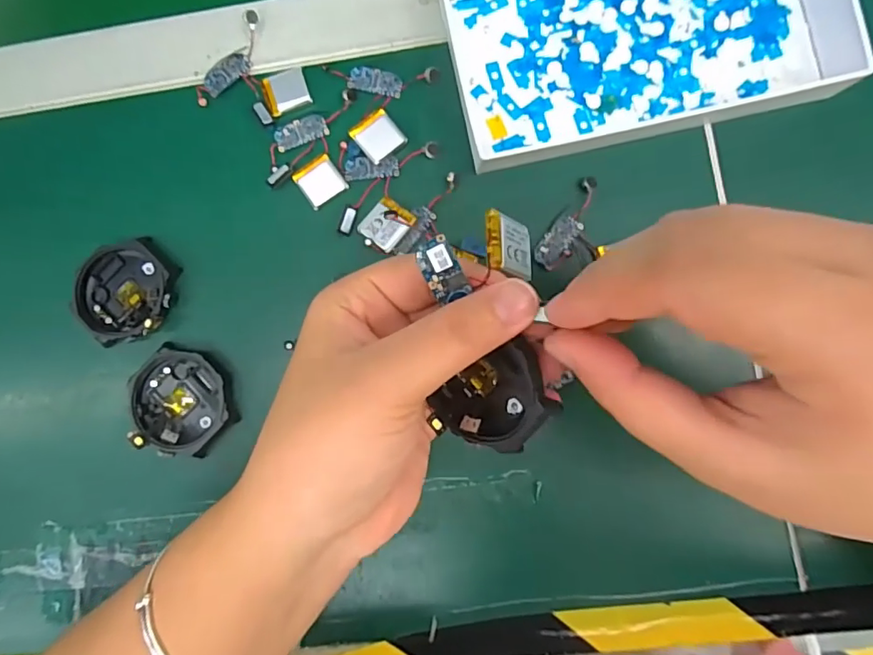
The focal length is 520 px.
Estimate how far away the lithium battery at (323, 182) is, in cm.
26.6
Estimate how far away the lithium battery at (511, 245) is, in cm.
18.3
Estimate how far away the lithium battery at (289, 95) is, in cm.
27.3
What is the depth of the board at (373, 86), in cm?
27.0
